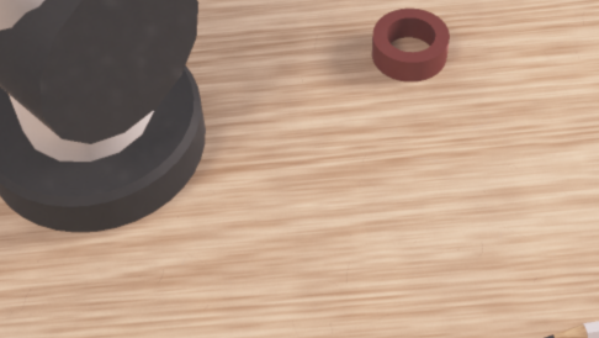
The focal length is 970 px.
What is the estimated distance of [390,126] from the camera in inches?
24.28

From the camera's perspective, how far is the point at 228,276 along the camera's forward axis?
55.4 cm

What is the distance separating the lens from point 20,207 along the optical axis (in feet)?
1.861

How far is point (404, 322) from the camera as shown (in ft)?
1.751

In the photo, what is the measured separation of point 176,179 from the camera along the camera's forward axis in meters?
0.575

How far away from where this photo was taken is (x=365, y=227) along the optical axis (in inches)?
22.49

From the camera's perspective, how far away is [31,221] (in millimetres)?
574

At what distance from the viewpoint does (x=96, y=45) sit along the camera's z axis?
0.472 meters

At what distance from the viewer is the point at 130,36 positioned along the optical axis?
48.7cm
